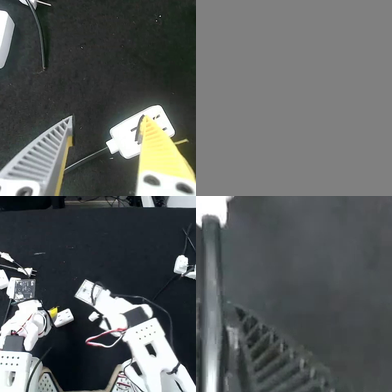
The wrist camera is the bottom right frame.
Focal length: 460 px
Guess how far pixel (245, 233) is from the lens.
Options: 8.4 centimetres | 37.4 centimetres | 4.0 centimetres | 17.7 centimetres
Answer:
17.7 centimetres
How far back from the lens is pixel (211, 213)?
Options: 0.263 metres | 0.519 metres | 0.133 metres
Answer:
0.133 metres
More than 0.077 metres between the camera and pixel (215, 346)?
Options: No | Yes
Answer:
Yes
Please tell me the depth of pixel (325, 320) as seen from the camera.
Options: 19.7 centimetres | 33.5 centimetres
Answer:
19.7 centimetres
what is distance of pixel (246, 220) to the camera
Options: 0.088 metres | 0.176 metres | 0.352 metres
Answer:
0.176 metres
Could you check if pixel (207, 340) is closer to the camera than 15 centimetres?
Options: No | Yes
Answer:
Yes
